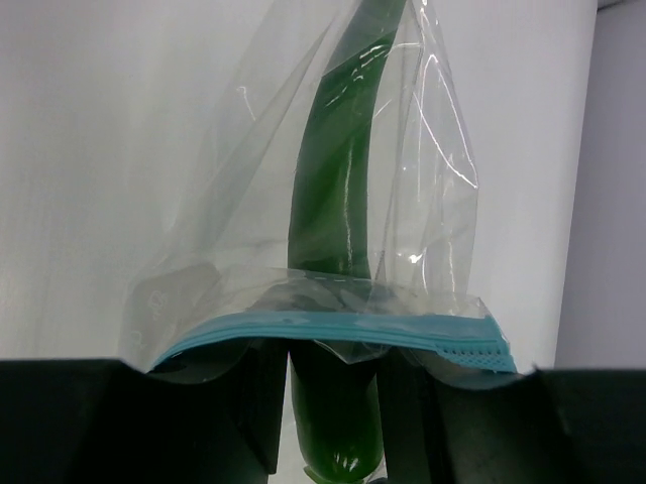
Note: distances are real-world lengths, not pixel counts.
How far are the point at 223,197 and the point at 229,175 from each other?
0.01 metres

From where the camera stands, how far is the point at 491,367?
74mm

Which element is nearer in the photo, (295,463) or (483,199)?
(295,463)

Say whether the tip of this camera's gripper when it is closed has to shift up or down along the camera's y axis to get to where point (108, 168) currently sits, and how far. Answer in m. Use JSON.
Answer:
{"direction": "up", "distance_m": 0.058}

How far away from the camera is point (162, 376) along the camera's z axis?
0.07 metres

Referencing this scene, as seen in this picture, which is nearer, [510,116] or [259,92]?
[259,92]

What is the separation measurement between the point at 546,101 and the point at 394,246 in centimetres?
35.6

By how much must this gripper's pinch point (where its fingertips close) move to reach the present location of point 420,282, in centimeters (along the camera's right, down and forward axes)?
(8.6, 1.9, 22.2)

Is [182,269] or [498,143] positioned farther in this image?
[498,143]

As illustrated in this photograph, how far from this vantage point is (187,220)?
238 mm

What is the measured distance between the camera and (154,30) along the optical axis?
0.22m

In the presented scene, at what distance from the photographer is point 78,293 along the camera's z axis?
20.3cm

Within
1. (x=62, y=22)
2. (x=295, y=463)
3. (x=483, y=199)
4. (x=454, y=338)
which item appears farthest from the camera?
(x=483, y=199)

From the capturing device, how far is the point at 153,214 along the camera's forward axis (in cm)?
22.4

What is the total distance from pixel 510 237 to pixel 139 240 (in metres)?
0.42

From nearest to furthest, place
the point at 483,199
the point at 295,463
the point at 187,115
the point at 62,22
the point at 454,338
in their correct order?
the point at 454,338, the point at 62,22, the point at 187,115, the point at 295,463, the point at 483,199

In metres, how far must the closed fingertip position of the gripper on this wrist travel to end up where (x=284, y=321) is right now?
0.05

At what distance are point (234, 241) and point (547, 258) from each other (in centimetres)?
47.8

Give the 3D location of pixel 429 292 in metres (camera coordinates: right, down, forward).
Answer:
(0.097, 0.048, 0.378)

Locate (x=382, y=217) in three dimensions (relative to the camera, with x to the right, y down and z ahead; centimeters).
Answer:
(4.7, -2.2, 34.2)

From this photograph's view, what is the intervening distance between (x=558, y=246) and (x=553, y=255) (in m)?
0.02

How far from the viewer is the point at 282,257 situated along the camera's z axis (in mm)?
288

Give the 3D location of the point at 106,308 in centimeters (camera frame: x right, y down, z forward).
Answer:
(-12.0, 3.5, 21.2)

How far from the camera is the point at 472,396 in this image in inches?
1.73

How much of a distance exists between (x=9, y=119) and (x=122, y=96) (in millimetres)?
52

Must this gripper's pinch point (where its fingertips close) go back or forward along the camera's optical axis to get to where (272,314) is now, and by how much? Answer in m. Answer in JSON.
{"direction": "back", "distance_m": 0.041}

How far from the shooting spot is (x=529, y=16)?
19.17 inches
